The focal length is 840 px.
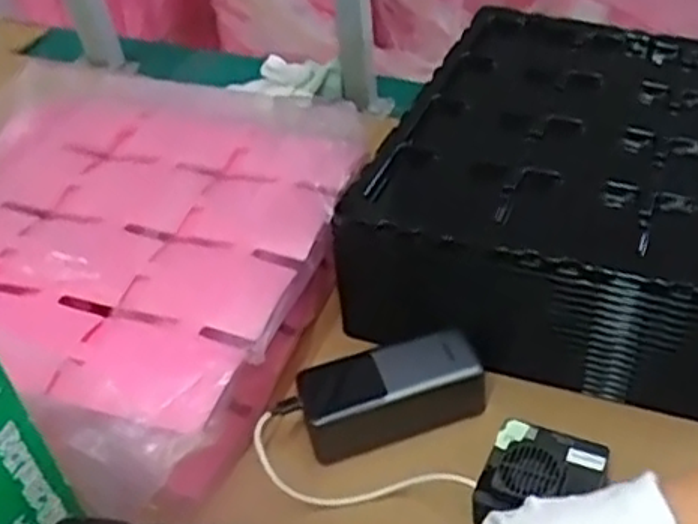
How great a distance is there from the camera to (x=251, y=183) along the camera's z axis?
706mm

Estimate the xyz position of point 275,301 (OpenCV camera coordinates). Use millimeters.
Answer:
(-51, 28, 625)

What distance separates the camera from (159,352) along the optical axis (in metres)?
0.581

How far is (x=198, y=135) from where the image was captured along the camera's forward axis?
2.464 feet

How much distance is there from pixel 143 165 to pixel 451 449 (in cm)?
34.5

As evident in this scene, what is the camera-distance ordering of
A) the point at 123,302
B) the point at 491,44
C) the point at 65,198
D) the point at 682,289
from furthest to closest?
1. the point at 491,44
2. the point at 65,198
3. the point at 123,302
4. the point at 682,289

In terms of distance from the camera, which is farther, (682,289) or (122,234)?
(122,234)

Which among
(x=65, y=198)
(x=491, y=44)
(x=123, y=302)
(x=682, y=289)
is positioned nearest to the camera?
(x=682, y=289)

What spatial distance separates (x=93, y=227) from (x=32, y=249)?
0.048m

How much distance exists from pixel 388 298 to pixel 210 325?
13.6 centimetres

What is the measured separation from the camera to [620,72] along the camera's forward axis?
78.4 centimetres

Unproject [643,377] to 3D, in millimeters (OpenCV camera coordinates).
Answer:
(219, 87, 600)

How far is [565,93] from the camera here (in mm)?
737

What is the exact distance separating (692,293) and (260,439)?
0.312 metres

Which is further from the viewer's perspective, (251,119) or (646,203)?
(251,119)

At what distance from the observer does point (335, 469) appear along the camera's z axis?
0.617 meters

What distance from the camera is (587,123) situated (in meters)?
0.699

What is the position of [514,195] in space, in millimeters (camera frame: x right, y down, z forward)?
(128, -51, 640)

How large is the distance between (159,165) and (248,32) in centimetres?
137.7

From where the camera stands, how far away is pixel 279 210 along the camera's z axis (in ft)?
2.211

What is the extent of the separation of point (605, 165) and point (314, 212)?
0.768 ft

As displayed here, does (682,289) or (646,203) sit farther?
(646,203)

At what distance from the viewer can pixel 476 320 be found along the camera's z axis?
0.633m
